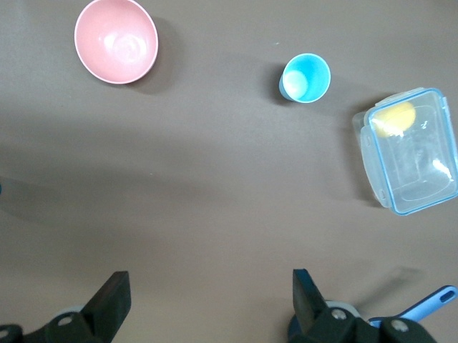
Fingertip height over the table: 38 cm
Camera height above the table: 54 cm
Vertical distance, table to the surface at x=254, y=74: 0 cm
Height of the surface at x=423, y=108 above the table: 6 cm
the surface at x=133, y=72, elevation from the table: 2 cm
